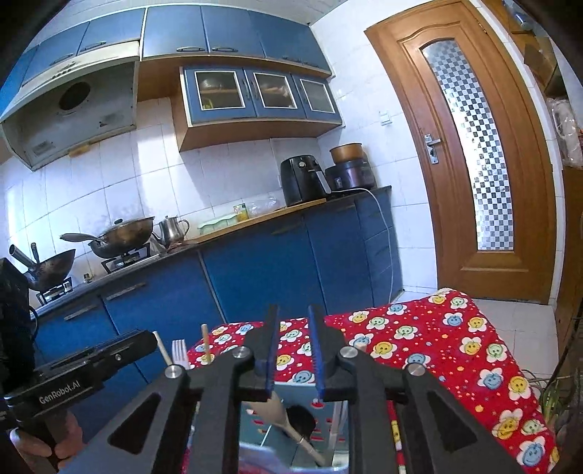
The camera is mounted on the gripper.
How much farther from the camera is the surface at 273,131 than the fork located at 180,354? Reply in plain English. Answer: Roughly 1087 mm.
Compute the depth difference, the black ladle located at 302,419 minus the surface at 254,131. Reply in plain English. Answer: Something like -1030 mm.
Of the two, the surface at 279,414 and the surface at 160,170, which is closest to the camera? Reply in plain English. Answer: The closer one is the surface at 279,414.
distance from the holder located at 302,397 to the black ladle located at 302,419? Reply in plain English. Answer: About 23 mm, straight-line.
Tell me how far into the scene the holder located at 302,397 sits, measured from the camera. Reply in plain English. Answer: The holder located at 302,397 sits about 157 mm away.
